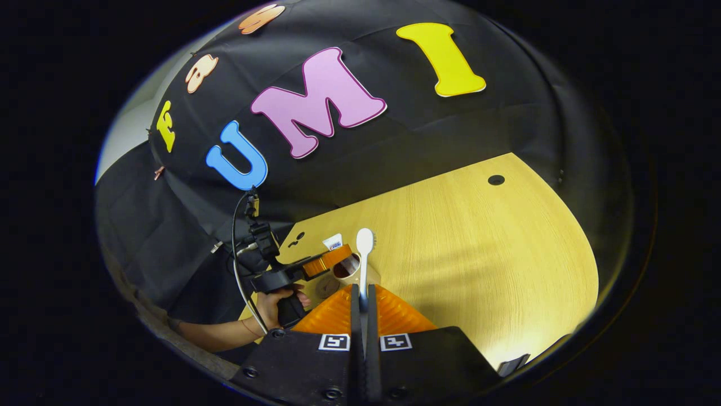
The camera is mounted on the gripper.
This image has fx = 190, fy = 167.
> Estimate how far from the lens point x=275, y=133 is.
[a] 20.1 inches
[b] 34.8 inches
[a]
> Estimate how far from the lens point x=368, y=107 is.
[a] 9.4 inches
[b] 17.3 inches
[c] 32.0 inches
[b]
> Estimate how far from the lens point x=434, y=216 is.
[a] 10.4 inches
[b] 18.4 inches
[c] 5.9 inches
[b]
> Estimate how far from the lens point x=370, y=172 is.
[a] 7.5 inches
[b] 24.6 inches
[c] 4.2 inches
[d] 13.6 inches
[b]
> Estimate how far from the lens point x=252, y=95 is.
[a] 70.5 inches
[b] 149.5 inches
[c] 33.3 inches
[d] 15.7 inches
[d]
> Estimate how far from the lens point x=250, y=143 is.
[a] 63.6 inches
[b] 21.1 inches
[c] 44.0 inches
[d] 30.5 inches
[b]
